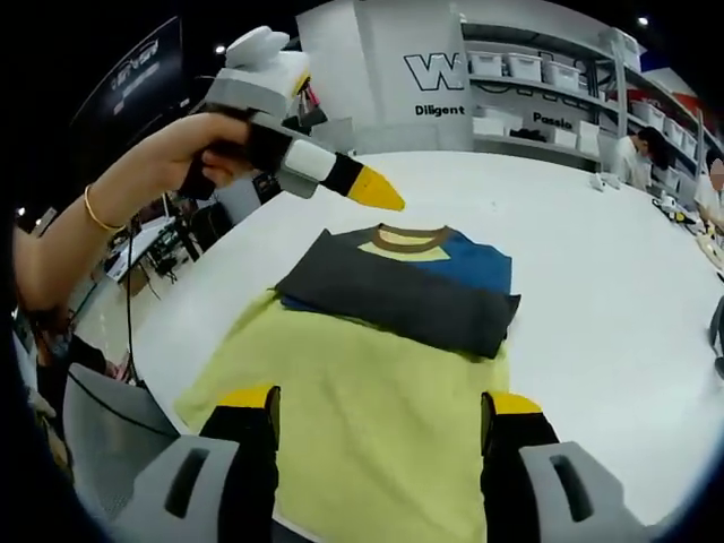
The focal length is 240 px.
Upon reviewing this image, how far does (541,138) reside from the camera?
1.394 metres

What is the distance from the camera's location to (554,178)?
57.7cm

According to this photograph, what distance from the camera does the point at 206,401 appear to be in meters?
0.215

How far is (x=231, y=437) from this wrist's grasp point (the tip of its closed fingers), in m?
0.092

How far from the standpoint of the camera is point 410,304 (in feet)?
0.920

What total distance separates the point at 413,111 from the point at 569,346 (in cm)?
268.4

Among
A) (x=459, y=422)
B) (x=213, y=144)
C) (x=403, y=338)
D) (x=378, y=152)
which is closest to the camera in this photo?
(x=213, y=144)

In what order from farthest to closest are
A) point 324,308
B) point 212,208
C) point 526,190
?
point 212,208 > point 526,190 > point 324,308

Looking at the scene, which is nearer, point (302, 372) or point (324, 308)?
point (302, 372)

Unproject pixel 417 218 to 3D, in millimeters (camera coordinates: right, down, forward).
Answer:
(83, -126, 450)

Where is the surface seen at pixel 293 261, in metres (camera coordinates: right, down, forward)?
(-0.147, -0.038, 0.409)

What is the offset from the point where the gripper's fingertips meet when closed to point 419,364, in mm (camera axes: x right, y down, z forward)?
(32, 25, 96)

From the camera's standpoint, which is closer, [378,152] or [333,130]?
[378,152]

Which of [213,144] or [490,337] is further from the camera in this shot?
[490,337]

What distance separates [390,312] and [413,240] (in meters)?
0.157

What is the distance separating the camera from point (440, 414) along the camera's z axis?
181 millimetres

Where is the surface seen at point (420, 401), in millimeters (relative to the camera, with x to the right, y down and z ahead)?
(40, 106, 195)

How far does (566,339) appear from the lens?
0.202 m

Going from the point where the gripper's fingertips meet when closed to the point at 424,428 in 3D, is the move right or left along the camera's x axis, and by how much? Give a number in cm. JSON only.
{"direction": "right", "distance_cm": 3.1}

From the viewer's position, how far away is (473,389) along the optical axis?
191mm

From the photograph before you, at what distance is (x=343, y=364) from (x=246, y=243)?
0.436m

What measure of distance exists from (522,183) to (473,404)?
2.071 feet

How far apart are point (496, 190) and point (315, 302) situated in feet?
1.673

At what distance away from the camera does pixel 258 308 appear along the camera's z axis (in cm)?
32.7

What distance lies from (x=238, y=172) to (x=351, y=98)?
8.305 feet

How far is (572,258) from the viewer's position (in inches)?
11.55

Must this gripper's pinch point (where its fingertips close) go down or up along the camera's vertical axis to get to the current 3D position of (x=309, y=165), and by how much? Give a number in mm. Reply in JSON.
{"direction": "up", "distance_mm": 136}
